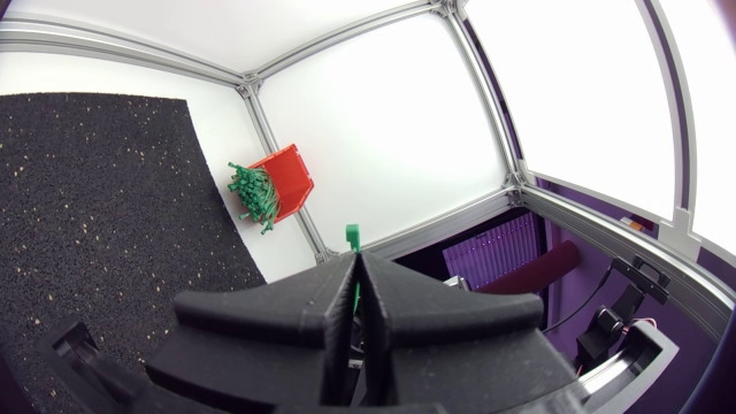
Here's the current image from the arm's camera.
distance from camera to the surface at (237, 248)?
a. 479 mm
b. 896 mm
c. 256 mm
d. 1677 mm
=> a
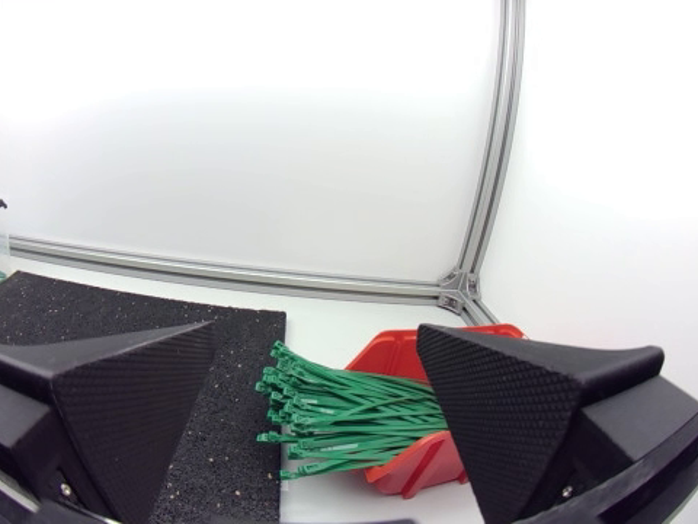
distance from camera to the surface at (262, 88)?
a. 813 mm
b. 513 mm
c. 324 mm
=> b
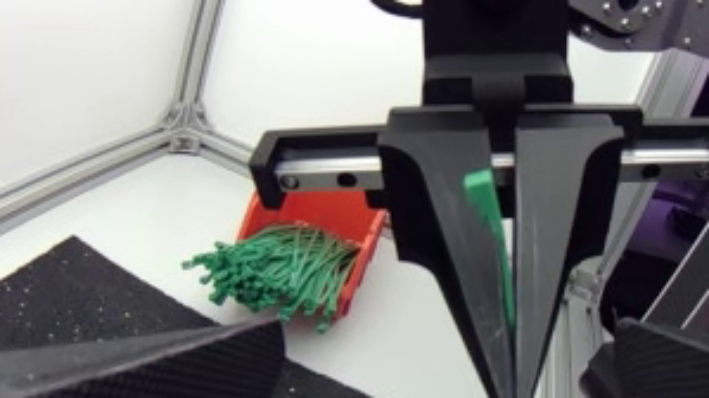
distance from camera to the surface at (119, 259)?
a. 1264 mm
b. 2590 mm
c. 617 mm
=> c
